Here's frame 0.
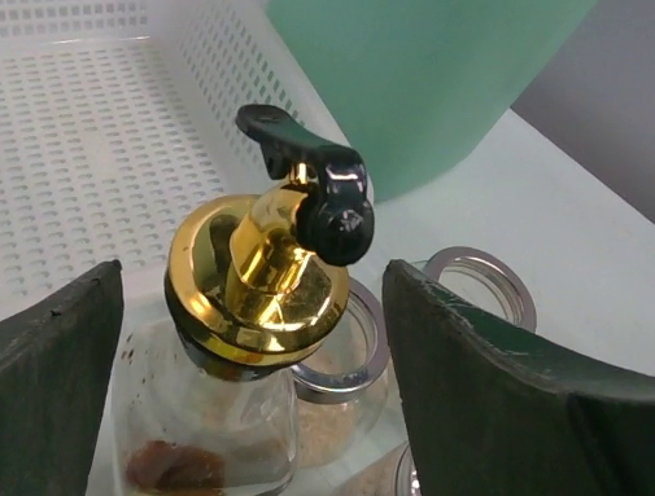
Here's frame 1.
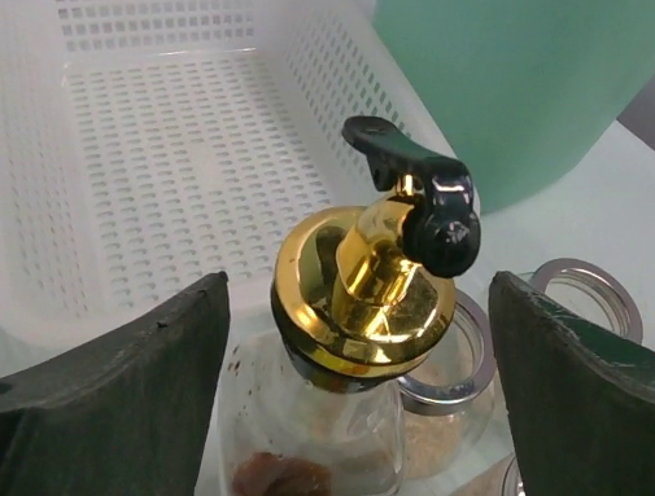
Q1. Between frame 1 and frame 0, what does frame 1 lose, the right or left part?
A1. right

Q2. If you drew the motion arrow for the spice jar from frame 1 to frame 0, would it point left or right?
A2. left

